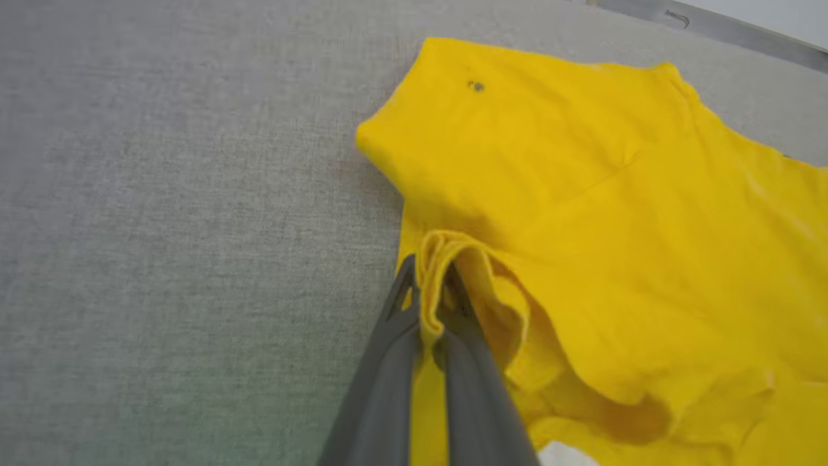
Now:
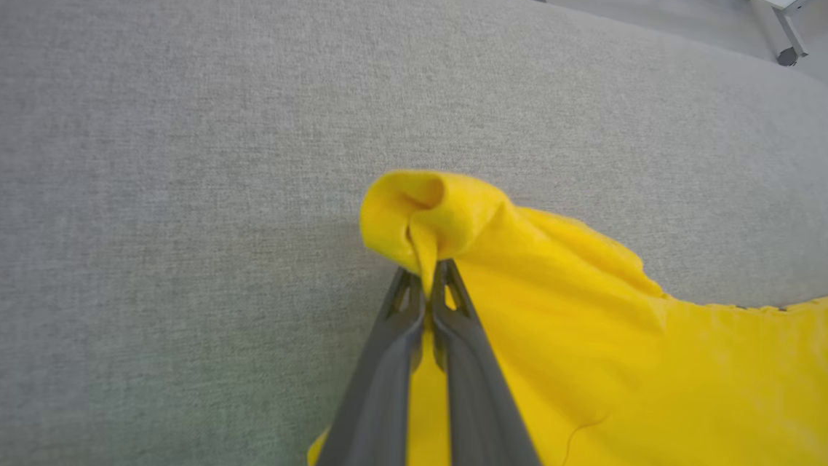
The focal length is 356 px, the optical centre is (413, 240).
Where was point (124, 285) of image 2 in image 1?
[302, 159]
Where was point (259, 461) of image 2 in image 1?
hidden
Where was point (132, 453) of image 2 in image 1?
[294, 295]
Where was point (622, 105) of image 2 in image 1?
[730, 90]
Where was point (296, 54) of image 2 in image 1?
[439, 20]
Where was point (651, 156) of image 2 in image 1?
[766, 135]
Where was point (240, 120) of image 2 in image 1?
[396, 58]
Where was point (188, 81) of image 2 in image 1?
[357, 28]
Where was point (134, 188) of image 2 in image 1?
[314, 92]
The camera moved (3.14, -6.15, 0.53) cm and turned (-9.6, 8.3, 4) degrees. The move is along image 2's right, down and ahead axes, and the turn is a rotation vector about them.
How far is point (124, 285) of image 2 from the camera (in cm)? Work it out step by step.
Match in image 1: (302, 159)
Lens distortion: small
Without the rotation = (302, 159) rotated by (9.6, -8.3, -4) degrees = (226, 97)
Parallax in y = 97 - 285 = -188 px
Pixels from centre = 97 - 240 = -143 px
Depth = (focal length × move down - pixels from centre × move ahead) / parallax = (356 × (-6.15) - (-143) × 0.53) / (-188) = (-2189.4 - (-75.79)) / (-188) = -2113.61 / (-188) = 11.2 cm
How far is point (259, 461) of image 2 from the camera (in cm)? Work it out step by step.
Match in image 1: hidden, so can't triangulate
Depth ≈ 11.0 cm
